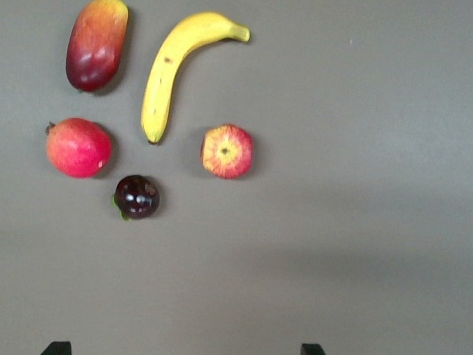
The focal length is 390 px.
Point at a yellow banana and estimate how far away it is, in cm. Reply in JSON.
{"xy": [172, 68], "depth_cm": 49.1}
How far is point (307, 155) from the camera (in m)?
0.54
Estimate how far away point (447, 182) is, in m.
0.54
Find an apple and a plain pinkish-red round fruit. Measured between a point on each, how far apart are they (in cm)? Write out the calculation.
Apple: at (227, 152), depth ≈ 47.9 cm
Plain pinkish-red round fruit: at (78, 148), depth ≈ 48.2 cm
Difference in the image plane ≈ 18.6 cm
Depth difference = 48.2 − 47.9 = 0.3 cm
Straight-line distance = √(difference in the image plane² + depth difference²) = √(18.6² + 0.3²) = 18.6 cm
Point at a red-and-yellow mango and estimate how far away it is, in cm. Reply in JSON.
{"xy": [98, 43], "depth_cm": 47.3}
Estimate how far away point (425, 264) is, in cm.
55.5
